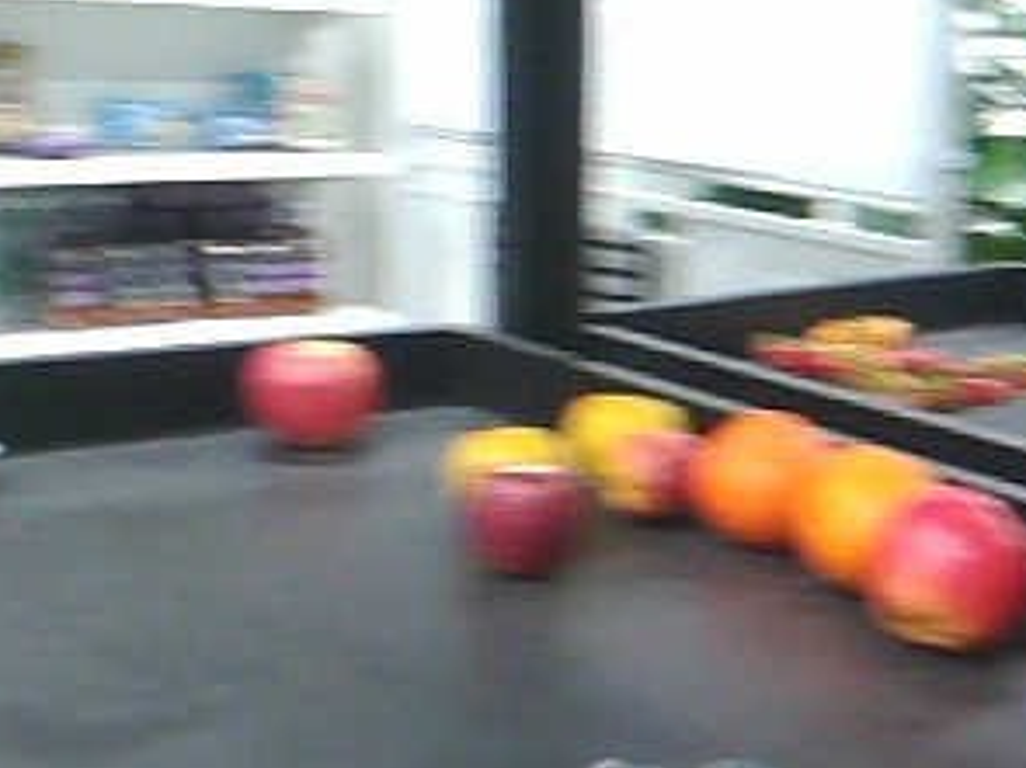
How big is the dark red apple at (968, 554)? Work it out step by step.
Actual size ≈ 9.6 cm
Edge pixels: (901, 636), (1007, 508)
Size in the image = √((1007 - 901)² + (636 - 508)²) = 166 px
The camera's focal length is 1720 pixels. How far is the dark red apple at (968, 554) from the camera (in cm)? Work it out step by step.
Distance from the camera = focal length × actual size / size in the image = 1720 × 9.6 / 166 = 99.5 cm
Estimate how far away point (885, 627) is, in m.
1.043
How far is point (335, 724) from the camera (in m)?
0.863
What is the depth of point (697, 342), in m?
1.750
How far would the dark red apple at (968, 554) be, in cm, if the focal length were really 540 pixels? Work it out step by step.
Distance from the camera = focal length × actual size / size in the image = 540 × 9.6 / 166 = 31.2 cm
